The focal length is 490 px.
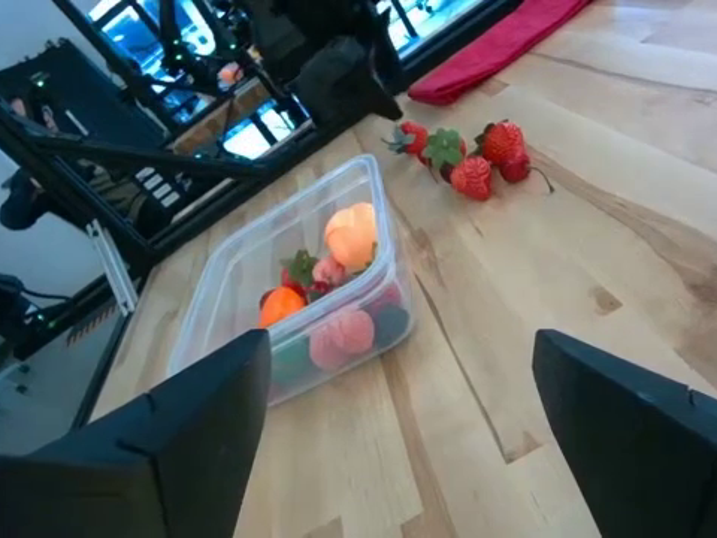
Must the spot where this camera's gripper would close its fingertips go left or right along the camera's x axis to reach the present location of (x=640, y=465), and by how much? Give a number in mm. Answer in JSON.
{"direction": "right", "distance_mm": 29}

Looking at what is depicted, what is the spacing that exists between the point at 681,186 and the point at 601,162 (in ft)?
0.209

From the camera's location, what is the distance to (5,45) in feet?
10.791

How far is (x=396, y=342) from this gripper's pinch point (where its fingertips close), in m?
0.204

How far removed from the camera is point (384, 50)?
471 millimetres

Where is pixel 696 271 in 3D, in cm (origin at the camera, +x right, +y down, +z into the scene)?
(16.2, 0.1, 22.8)

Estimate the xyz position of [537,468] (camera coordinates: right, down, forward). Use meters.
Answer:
(0.076, 0.085, 0.206)

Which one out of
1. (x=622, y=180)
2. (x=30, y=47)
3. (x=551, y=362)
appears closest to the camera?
(x=551, y=362)

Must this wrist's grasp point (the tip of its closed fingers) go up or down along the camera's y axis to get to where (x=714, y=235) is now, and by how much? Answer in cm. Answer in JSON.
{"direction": "up", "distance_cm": 3.5}

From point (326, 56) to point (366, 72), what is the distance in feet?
0.178

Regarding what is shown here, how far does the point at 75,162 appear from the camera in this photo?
694mm

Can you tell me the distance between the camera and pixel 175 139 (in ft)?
5.864

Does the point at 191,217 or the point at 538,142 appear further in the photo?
the point at 191,217

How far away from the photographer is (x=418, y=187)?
1.470 feet

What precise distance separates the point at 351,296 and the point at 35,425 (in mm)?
482

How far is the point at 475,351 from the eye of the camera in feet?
0.891

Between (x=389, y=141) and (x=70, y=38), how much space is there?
370.9 centimetres

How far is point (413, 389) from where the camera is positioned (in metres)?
0.278

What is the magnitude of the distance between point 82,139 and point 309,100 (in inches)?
17.23

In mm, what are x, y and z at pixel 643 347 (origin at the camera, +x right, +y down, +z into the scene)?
(129, 36, 217)

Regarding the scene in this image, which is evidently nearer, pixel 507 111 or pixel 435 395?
pixel 435 395

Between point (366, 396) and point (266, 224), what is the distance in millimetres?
207

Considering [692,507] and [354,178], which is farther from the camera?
[354,178]

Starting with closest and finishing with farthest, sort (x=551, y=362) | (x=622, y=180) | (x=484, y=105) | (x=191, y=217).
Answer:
1. (x=551, y=362)
2. (x=622, y=180)
3. (x=484, y=105)
4. (x=191, y=217)

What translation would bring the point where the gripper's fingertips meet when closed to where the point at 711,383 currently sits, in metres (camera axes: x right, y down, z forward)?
(0.128, 0.027, 0.081)

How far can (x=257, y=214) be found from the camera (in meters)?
0.653

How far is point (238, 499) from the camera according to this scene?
0.087 metres
